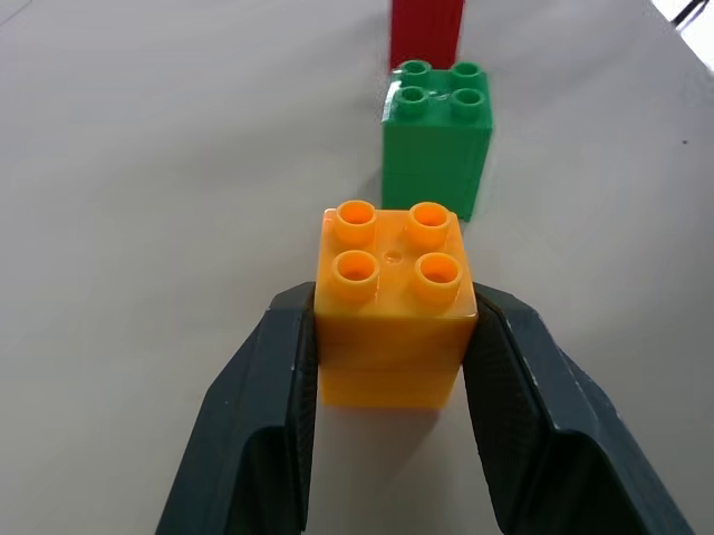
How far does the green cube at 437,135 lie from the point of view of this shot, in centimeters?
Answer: 12.9
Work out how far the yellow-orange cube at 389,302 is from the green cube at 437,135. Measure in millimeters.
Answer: 67
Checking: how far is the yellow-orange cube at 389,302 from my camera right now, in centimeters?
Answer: 8.3
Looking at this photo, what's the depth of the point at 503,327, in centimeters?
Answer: 7.6
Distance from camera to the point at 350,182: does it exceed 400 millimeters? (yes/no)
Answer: No.
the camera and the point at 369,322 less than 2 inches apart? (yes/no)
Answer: No.
